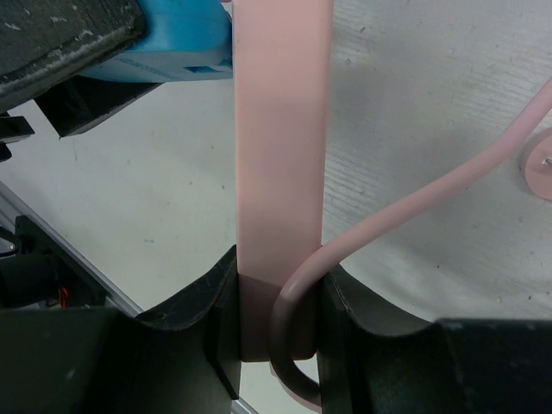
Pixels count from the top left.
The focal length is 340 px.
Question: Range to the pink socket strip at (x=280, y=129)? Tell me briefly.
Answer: The depth is 9.8 cm.

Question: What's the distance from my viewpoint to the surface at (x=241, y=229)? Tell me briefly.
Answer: The camera is 10.6 cm from the surface at (x=241, y=229).

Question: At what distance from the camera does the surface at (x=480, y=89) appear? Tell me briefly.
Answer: Depth: 17.2 cm.

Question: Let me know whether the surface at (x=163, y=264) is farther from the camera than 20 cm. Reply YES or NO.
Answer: YES.

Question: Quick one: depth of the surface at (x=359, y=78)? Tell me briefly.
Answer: Roughly 20.3 cm.

